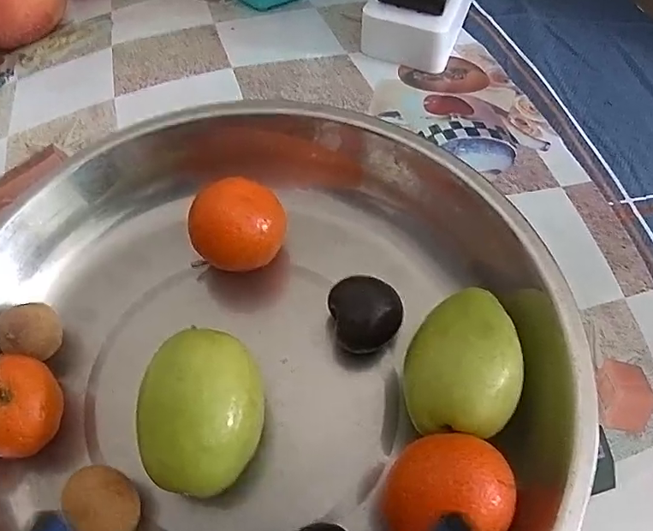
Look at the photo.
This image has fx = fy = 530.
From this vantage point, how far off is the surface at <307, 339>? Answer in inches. roughly 7.4 in
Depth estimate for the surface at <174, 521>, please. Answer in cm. roughly 15.1 cm
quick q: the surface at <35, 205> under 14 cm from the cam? no
